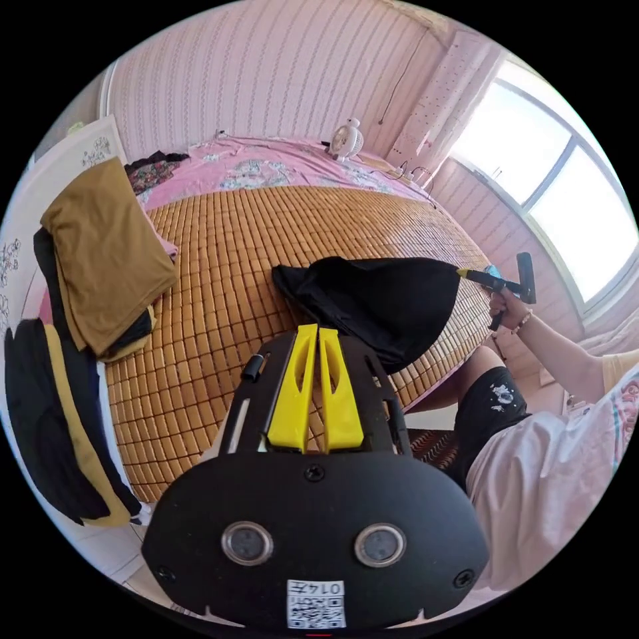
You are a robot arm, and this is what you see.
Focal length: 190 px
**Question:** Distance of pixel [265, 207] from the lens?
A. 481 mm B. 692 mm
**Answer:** A

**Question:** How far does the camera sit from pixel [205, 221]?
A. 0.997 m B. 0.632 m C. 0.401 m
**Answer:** C

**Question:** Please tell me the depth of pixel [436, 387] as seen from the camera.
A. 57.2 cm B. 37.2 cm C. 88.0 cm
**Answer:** B

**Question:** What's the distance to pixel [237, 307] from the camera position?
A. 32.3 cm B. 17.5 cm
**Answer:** A

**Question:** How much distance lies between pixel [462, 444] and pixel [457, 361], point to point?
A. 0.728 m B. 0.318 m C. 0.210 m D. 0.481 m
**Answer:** C

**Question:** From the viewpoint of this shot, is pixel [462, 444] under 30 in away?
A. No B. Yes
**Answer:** B

